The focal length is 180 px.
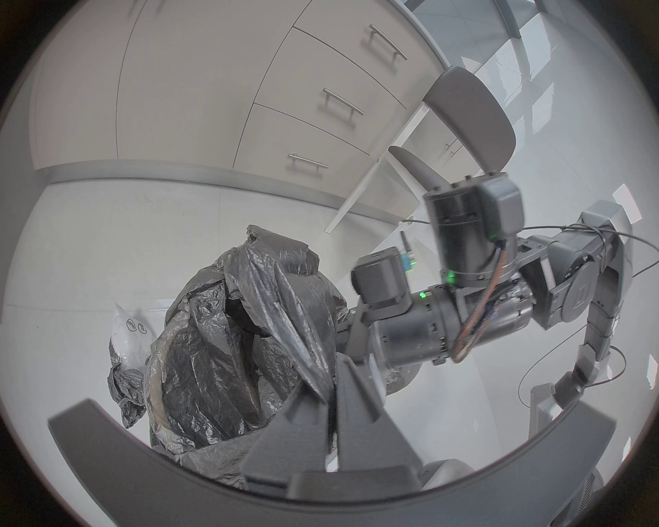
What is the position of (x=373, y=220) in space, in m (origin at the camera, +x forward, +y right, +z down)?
(1.089, 0.276, -0.270)

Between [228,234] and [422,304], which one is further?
[228,234]

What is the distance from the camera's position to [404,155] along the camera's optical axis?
14.34 inches

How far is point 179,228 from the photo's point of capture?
399 mm

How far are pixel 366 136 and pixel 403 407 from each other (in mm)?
945

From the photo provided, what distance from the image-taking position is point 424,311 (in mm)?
112

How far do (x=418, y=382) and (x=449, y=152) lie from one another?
1.04 m

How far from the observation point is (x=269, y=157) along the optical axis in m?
0.50

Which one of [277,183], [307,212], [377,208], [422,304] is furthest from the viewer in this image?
[377,208]

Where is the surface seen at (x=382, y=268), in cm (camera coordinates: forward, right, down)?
(11.3, 3.4, 0.3)

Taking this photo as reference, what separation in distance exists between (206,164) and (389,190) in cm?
79.2

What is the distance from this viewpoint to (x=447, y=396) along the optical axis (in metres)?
0.60

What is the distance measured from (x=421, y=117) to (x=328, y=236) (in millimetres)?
547

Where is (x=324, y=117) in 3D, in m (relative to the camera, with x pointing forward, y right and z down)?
(0.440, -0.017, -0.436)

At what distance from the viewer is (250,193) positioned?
624mm

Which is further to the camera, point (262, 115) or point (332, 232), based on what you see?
point (332, 232)

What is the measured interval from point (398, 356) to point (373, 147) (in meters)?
0.69

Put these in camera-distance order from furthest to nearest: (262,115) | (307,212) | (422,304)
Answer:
(307,212), (262,115), (422,304)

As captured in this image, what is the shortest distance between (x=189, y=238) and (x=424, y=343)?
0.55 meters

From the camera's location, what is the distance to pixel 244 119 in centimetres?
37.0

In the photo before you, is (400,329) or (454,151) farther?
(454,151)

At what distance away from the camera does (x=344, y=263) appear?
0.71 metres

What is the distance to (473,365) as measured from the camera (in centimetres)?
84.9
